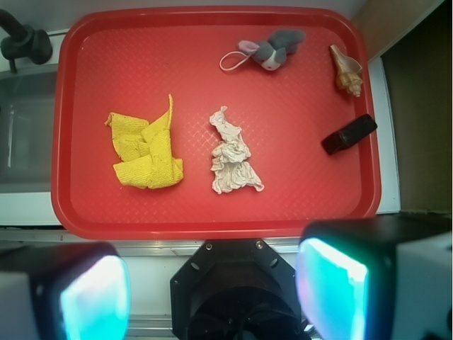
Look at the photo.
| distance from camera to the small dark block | 26.0 cm |
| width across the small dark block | 2.4 cm |
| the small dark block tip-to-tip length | 6.4 cm |
